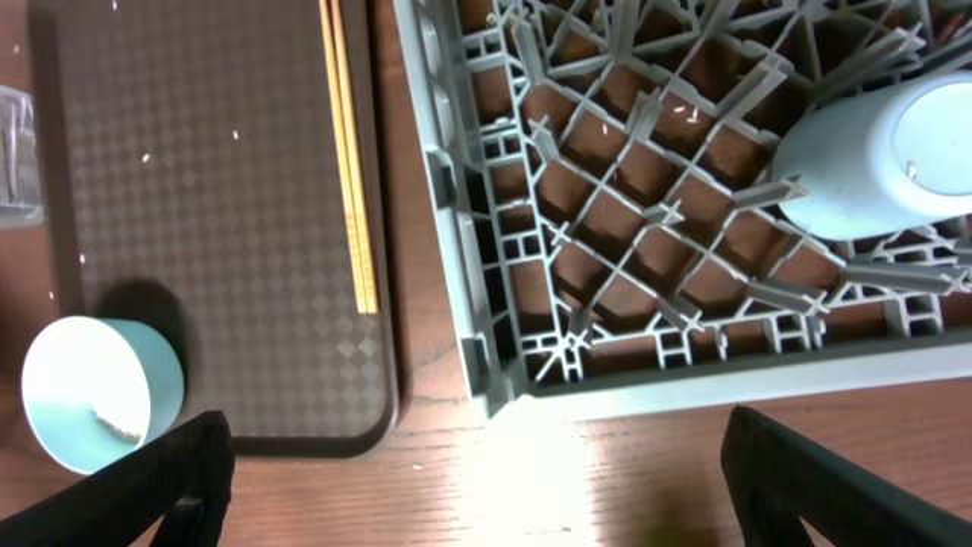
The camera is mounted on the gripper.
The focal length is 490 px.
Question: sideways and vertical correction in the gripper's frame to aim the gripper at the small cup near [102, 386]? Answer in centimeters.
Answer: left by 31.6 cm; down by 18.4 cm

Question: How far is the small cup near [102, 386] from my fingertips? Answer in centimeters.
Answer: approx. 44.5 cm

